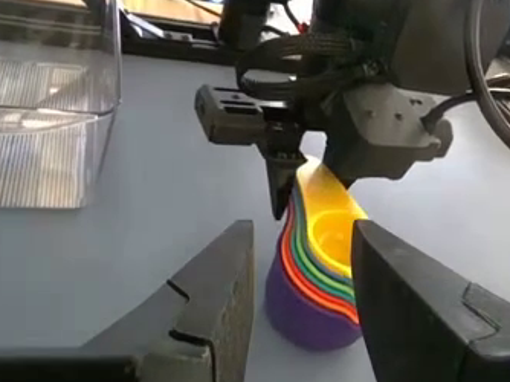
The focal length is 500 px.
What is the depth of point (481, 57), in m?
0.236
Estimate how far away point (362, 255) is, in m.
0.096
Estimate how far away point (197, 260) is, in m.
0.084
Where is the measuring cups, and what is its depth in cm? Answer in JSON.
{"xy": [316, 278], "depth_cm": 28.6}
